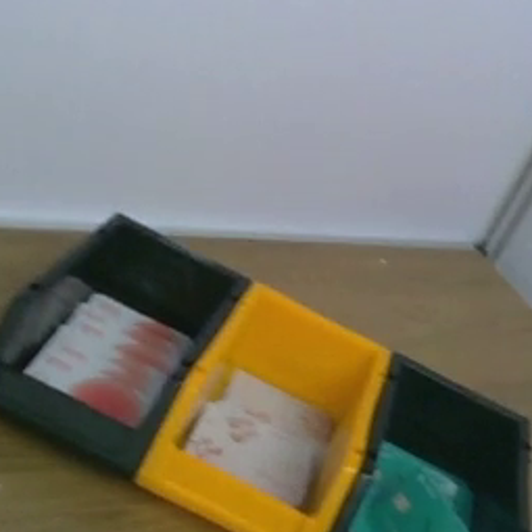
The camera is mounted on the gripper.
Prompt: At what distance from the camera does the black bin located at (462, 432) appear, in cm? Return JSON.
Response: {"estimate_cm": 64.2}

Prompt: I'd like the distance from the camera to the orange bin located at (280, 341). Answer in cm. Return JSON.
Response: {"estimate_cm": 64.2}

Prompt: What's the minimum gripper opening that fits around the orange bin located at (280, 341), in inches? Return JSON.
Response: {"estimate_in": 4.9}

